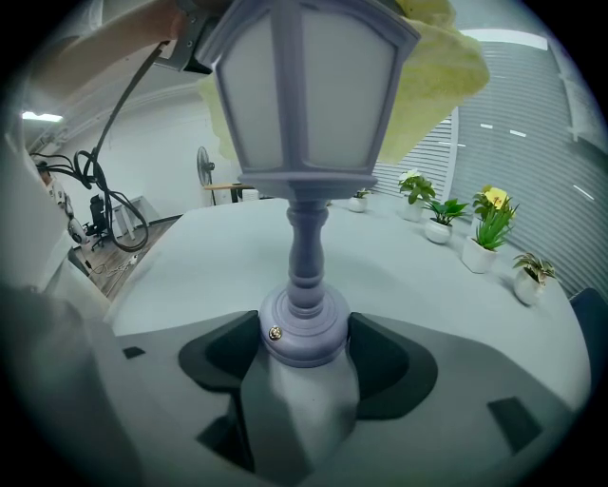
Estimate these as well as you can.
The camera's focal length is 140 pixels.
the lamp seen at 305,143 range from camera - 37 millimetres
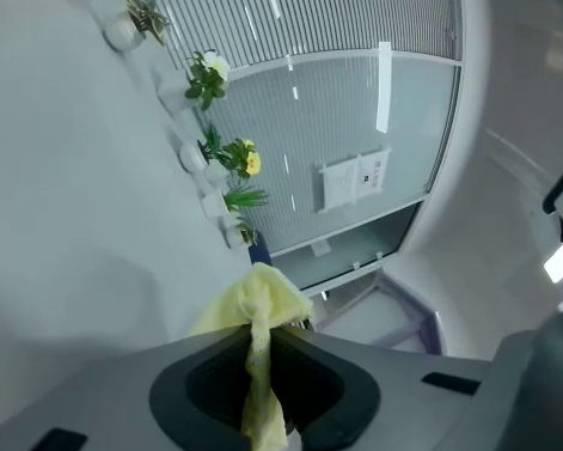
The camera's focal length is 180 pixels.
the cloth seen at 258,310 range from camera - 97 millimetres
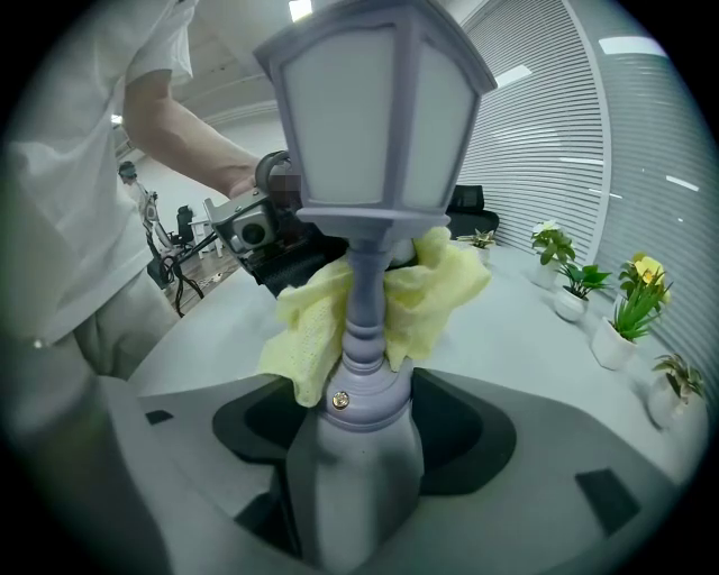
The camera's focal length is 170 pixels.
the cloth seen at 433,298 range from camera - 81 millimetres
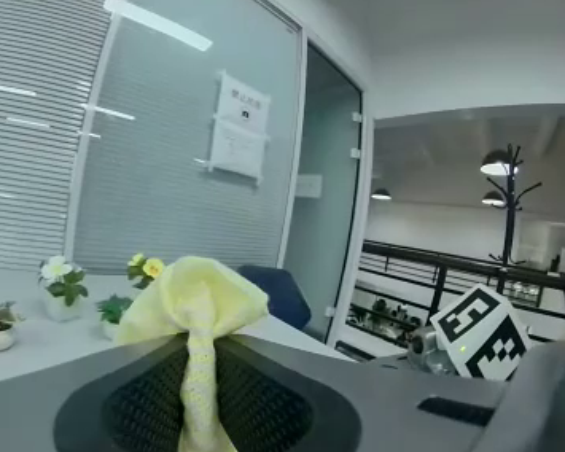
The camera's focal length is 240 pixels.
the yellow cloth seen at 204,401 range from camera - 88 millimetres
